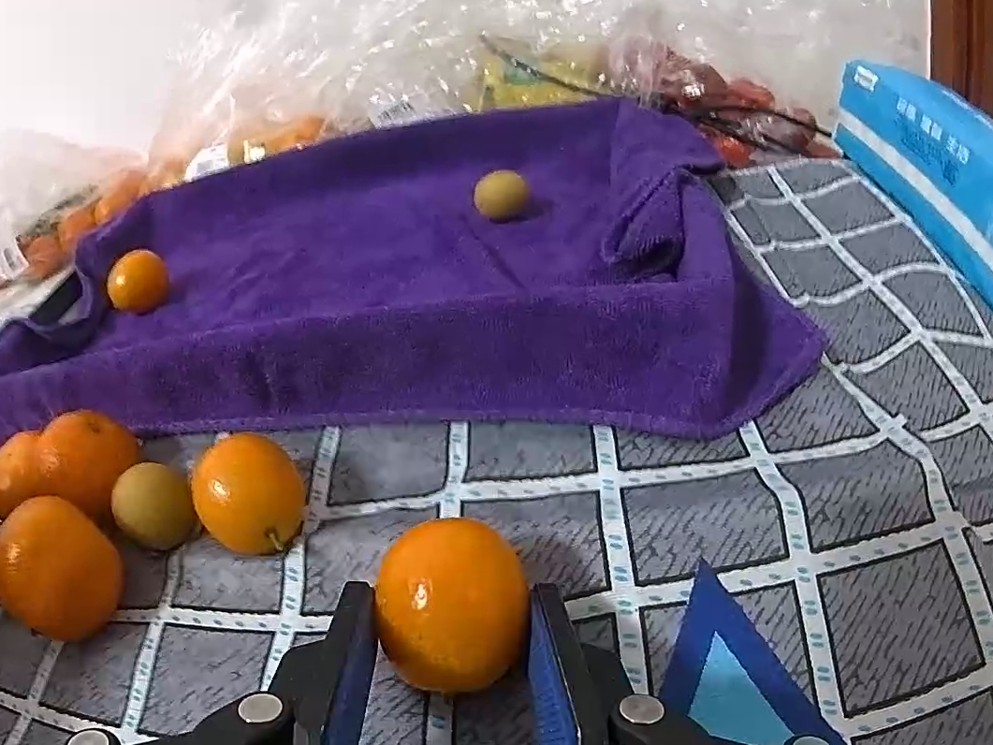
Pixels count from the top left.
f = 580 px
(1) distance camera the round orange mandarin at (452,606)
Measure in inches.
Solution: 4.1
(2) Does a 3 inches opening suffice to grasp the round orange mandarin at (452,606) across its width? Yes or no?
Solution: Yes
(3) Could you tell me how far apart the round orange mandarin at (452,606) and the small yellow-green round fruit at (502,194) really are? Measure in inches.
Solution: 7.9
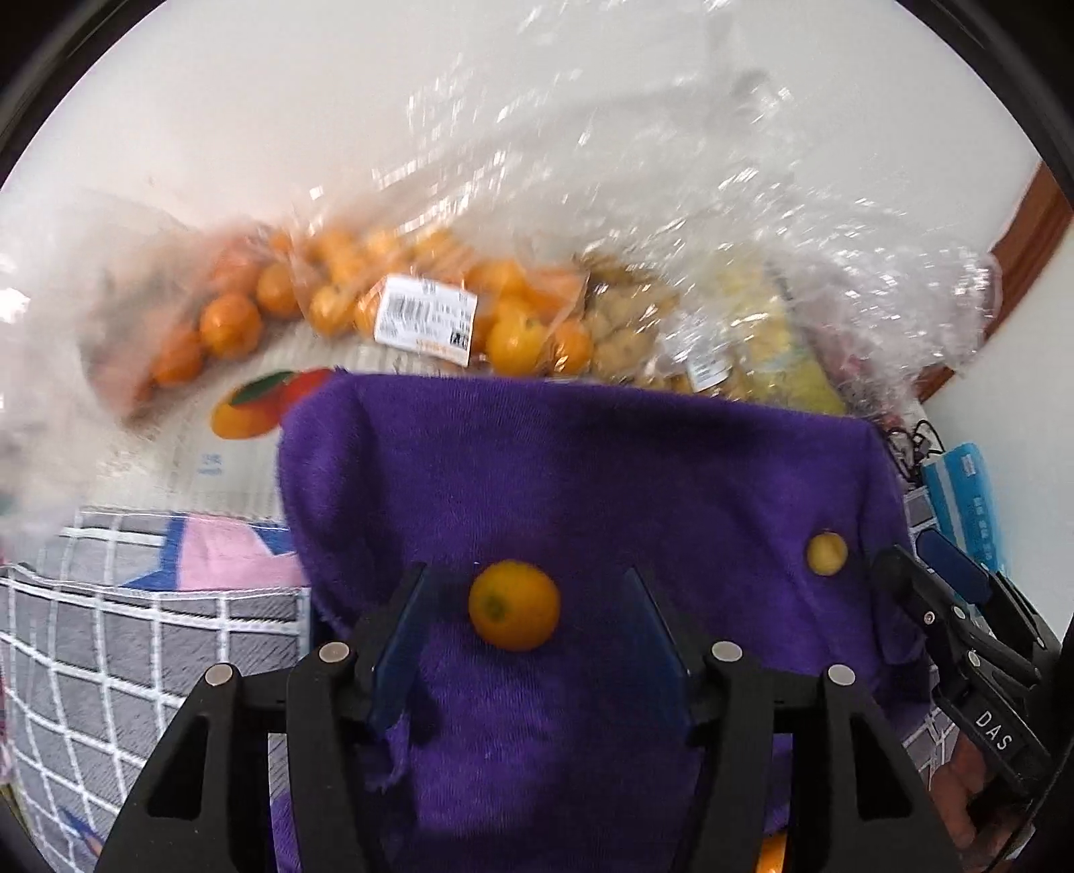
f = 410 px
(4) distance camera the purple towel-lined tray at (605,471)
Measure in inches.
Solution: 7.6
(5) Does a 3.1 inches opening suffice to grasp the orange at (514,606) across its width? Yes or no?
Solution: Yes
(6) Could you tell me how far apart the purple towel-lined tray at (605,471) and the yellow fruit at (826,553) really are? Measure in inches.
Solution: 5.4
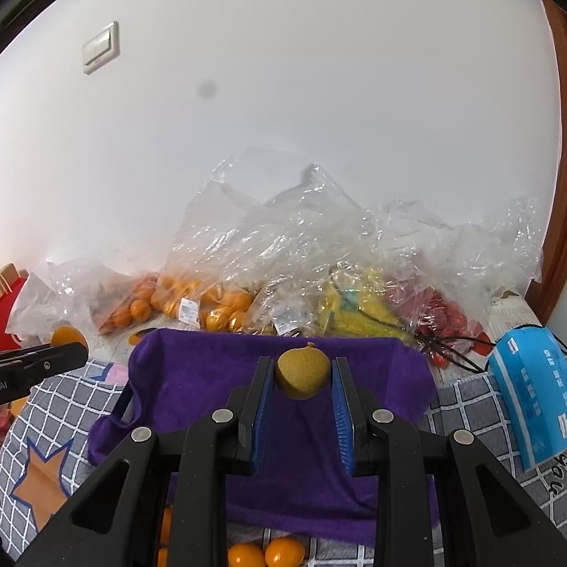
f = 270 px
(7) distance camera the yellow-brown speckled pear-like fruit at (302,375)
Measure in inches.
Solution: 4.5
